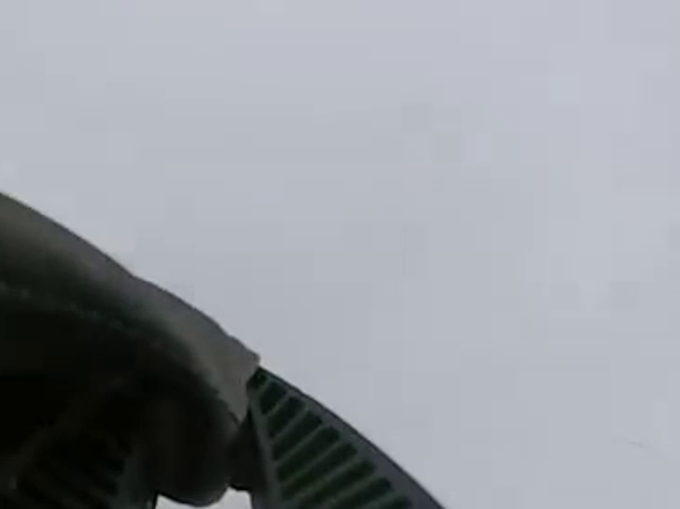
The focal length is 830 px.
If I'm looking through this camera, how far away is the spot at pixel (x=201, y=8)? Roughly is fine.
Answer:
41 centimeters
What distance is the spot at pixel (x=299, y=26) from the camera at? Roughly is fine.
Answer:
42 centimeters
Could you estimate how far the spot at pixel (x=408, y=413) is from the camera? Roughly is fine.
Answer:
44 centimeters
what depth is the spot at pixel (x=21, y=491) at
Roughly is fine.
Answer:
9 centimeters
